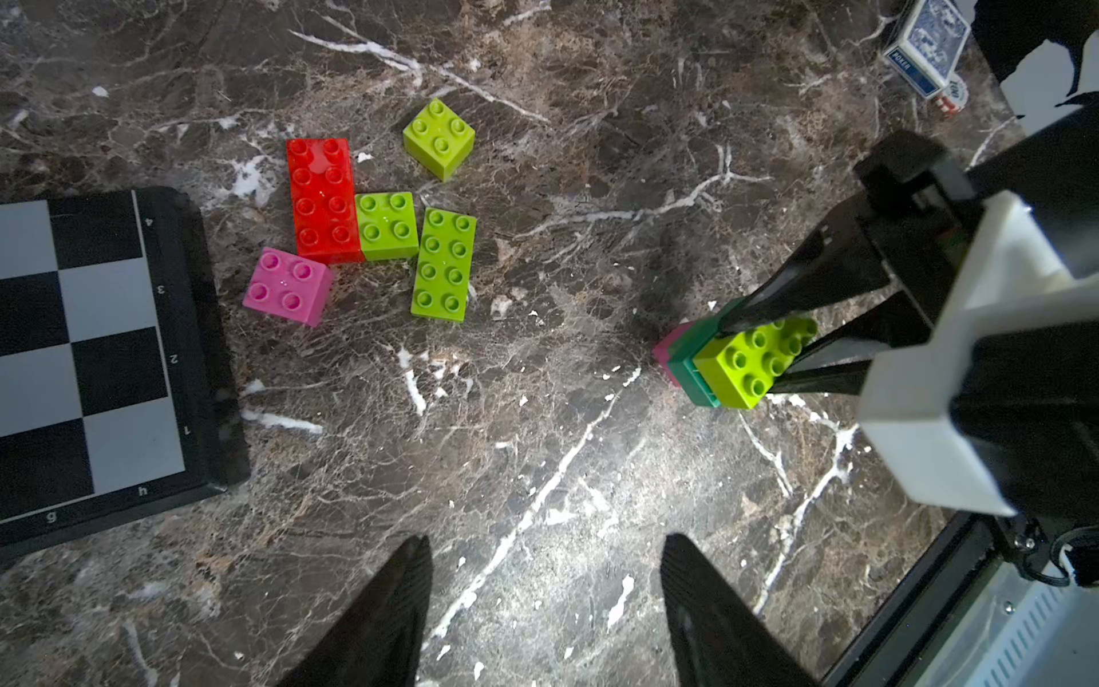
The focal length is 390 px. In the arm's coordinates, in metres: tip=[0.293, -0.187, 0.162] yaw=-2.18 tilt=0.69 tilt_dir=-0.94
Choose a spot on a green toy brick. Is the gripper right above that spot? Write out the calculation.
Green toy brick: at (746, 362)
Where the gripper would land: (479, 466)
Gap right in the image ≈ 0.123 m
Gap up in the image ≈ 0.053 m
Image right, in the arm's axes = (cos(yaw), sin(yaw)) = (cos(-2.18), sin(-2.18)) = (-0.572, -0.820)
Image up, in the arm's axes = (-sin(yaw), cos(yaw)) = (0.820, -0.572)
Move = gap right × image right + gap up × image up = 0.123 × (-0.572, -0.820) + 0.053 × (0.820, -0.572) = (-0.027, -0.131) m
Target = tip + move = (0.293, -0.187) + (-0.027, -0.131) = (0.266, -0.318) m
Length of the move = √((-0.027)² + (-0.131)²) = 0.134 m
Lined up (within 0.02 m)? 0.134 ≥ 0.02, so no
